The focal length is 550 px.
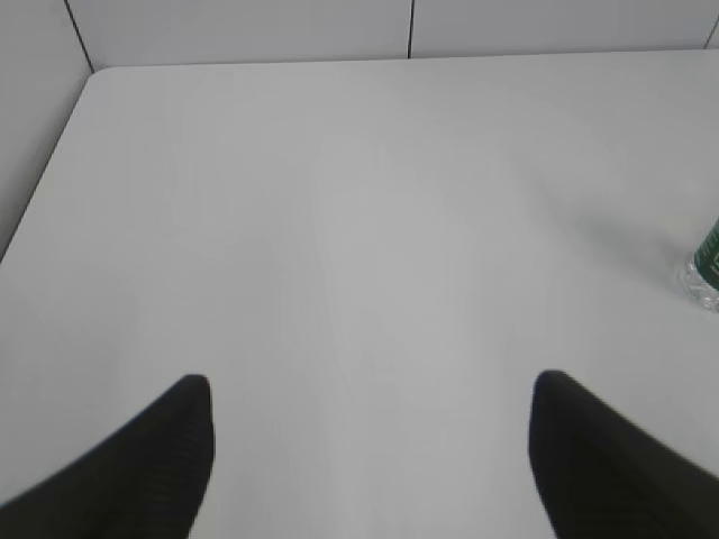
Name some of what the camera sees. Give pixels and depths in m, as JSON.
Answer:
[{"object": "bottle", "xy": [708, 264], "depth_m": 0.460}]

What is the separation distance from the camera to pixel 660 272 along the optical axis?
1.544 ft

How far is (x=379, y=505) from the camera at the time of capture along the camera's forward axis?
0.345m

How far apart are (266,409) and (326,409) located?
0.136 feet

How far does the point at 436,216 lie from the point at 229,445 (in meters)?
0.269

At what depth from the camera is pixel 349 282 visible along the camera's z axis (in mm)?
463

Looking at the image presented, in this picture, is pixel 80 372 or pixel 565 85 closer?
pixel 80 372

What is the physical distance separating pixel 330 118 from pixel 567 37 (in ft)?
1.074

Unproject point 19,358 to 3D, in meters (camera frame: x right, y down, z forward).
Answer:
(-0.253, 0.080, 0.415)

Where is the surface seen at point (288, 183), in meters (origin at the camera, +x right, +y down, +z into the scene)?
(-0.071, -0.067, 0.547)

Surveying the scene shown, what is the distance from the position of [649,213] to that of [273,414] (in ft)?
1.264

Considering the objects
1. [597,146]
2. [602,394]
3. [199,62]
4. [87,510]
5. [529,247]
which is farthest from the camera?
[199,62]

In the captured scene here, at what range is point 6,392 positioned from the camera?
397mm

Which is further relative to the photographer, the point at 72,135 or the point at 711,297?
the point at 72,135

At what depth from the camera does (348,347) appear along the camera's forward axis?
16.56 inches

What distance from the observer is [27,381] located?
0.403 meters

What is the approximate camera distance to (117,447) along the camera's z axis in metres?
0.084

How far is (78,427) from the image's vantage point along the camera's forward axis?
379 millimetres
